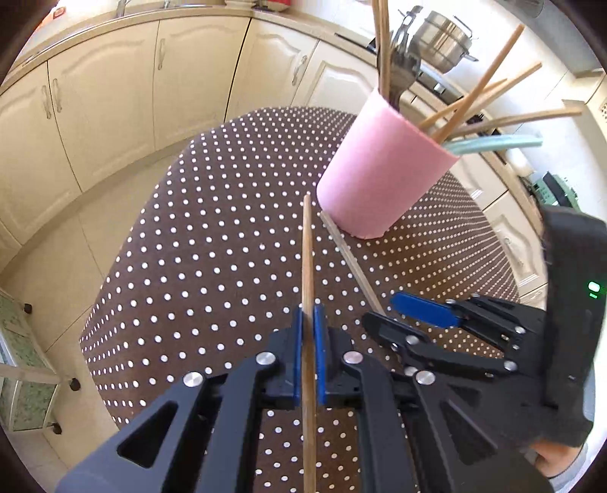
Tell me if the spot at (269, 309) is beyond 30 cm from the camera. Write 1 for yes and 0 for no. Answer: 0
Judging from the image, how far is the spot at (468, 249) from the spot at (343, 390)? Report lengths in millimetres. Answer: Looks like 307 mm.
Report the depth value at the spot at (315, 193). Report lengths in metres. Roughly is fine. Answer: About 0.21 m.
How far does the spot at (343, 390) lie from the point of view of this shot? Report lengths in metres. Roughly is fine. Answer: Around 0.07 m.
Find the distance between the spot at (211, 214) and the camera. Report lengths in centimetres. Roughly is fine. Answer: I'd say 16 cm.
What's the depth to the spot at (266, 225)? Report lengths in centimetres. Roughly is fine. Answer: Around 18 cm.
